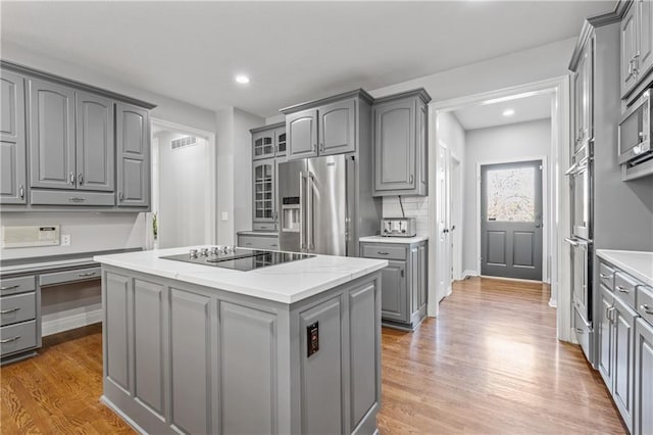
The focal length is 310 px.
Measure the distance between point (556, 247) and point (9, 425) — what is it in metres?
4.57

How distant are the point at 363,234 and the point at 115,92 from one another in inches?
121

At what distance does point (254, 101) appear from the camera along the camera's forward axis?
441 cm

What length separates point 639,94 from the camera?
1882mm

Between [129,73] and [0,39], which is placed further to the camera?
[129,73]

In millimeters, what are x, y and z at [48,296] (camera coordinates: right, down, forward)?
(-2826, 804, 3201)

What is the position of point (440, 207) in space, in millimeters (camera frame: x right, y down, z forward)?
(1396, -119, 3865)

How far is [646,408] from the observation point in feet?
4.55

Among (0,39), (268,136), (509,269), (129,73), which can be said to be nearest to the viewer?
(0,39)

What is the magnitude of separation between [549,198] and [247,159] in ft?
16.0

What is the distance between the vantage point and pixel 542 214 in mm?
5324

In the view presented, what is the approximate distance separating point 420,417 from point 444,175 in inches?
124

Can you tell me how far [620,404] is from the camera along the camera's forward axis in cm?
172

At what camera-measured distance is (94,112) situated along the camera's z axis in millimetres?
3094

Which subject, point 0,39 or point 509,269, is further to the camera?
point 509,269

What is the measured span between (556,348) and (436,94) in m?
2.78

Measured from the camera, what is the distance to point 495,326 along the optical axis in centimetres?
332

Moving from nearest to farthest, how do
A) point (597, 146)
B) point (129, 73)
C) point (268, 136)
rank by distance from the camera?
point (597, 146) → point (129, 73) → point (268, 136)

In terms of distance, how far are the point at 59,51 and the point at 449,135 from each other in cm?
463

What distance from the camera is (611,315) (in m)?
1.83

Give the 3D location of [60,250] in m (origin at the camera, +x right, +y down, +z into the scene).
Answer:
(-2.71, 0.34, 3.21)

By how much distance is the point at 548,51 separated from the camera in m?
2.94

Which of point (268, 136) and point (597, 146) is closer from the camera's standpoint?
point (597, 146)
